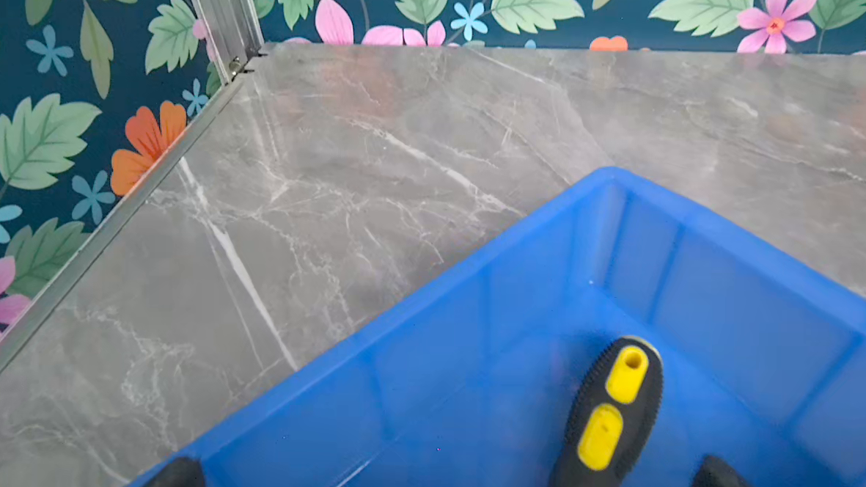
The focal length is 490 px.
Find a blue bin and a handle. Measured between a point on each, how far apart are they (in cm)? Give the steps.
Blue bin: pixel (377, 472), depth ≈ 17.7 cm
Handle: pixel (621, 390), depth ≈ 16.6 cm
Gap across the image ≈ 9.0 cm
Depth gap = 17.7 − 16.6 = 1.1 cm
Straight-line distance = √(gap across the image² + depth gap²) = √(9.0² + 1.1²) = 9.1 cm
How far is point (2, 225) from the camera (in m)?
0.29
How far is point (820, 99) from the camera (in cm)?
34.9
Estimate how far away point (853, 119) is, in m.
0.33
